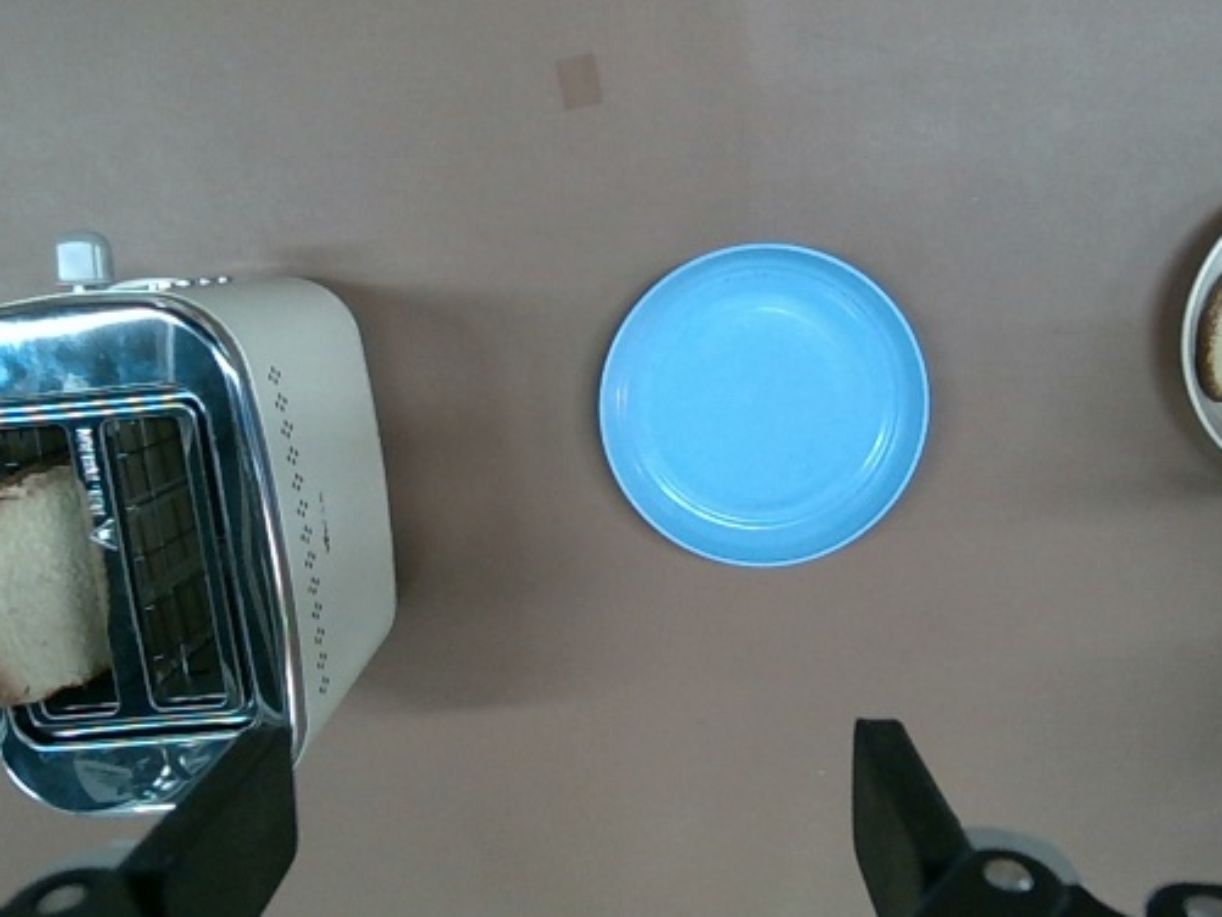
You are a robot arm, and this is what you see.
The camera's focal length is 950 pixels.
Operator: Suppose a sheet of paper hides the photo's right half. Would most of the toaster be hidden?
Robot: no
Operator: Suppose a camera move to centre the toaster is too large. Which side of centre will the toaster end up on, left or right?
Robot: right
